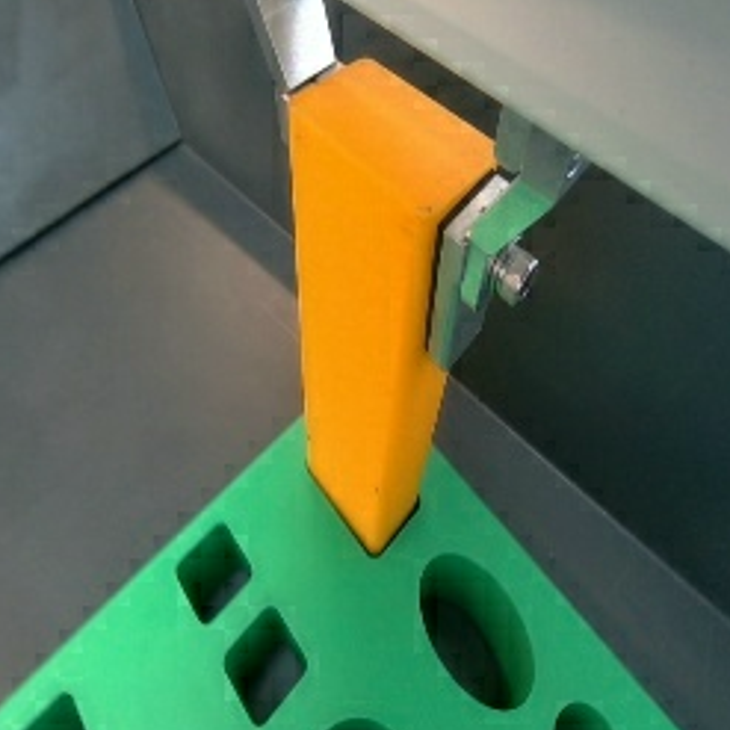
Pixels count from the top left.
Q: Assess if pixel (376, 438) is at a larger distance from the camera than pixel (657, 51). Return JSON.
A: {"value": true}
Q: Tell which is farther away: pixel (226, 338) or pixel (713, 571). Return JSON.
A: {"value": "pixel (226, 338)"}
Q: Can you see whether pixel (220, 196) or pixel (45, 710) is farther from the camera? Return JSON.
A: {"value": "pixel (220, 196)"}
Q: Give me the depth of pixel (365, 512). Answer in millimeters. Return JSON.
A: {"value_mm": 194}
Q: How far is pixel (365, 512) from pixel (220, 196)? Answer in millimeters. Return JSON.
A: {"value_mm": 290}
